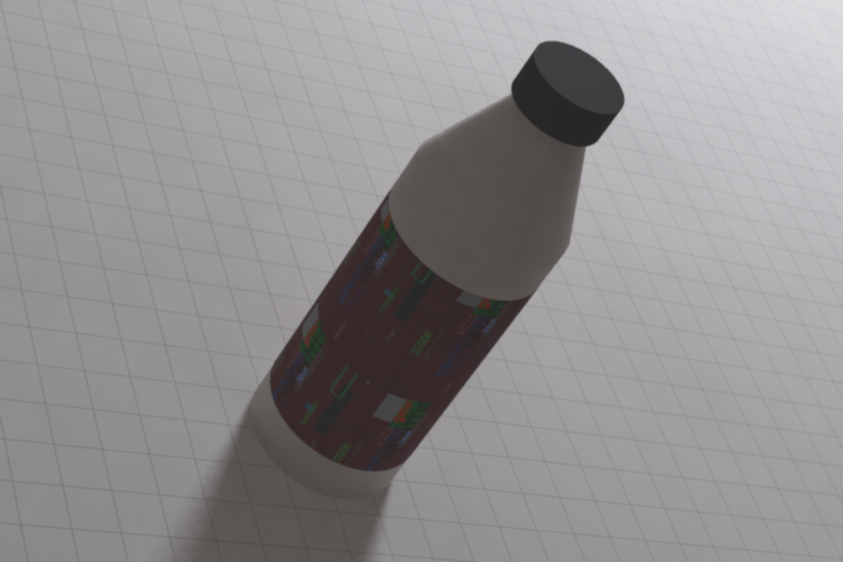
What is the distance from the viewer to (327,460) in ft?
2.142

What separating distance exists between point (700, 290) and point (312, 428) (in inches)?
10.30

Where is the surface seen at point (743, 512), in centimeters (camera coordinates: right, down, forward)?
(11.9, 8.5, 76.7)

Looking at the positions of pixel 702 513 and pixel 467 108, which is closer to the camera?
pixel 702 513

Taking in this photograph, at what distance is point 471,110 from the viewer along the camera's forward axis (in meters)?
0.869

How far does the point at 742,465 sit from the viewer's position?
2.582 ft

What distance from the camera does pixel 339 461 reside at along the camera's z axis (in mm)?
652

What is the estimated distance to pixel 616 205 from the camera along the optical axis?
2.863ft

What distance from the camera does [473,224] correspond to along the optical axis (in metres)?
0.595

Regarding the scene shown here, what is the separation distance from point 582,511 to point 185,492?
6.13 inches

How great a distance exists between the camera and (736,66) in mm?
1018

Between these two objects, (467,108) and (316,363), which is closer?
(316,363)

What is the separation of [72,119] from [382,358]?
17.4 cm

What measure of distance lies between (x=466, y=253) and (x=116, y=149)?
0.185 meters

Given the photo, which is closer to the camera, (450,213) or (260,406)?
(450,213)

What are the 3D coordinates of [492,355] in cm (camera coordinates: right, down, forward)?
(2.6, 2.7, 75.8)

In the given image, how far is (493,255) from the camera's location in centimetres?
59.8

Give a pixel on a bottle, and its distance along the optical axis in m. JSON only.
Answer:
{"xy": [435, 279], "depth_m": 0.606}
